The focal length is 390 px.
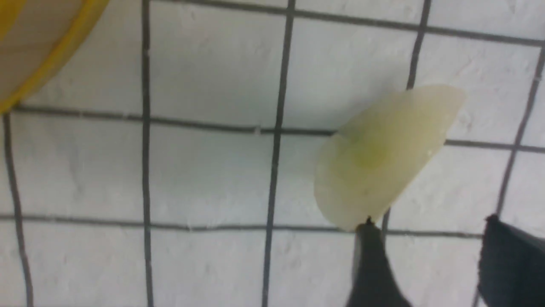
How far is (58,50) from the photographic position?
11.9 centimetres

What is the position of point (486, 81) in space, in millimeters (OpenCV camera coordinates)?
(79, -31, 150)

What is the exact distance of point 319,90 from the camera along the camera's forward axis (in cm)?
14.5

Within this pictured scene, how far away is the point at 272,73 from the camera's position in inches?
5.57

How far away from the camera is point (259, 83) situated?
5.60 inches

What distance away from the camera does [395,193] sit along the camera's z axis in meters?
0.152

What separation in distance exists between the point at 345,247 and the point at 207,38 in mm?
100

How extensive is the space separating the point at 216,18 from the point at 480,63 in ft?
0.329

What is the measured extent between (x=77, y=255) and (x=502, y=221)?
0.177m

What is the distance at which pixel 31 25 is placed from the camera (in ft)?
0.296

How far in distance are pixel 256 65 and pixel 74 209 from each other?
0.089 metres

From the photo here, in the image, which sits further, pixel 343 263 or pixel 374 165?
pixel 343 263

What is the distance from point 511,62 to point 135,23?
0.457ft

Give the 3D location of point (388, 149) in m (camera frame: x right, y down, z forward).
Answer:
(0.040, -0.004, 0.143)

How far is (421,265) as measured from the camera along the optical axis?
16.9cm

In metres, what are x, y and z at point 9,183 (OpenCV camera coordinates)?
(-0.101, 0.009, 0.145)

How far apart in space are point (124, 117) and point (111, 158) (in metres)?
0.017

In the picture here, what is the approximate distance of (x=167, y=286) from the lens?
6.37 inches

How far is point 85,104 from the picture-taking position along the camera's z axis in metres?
0.139

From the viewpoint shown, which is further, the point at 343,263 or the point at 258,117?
the point at 343,263
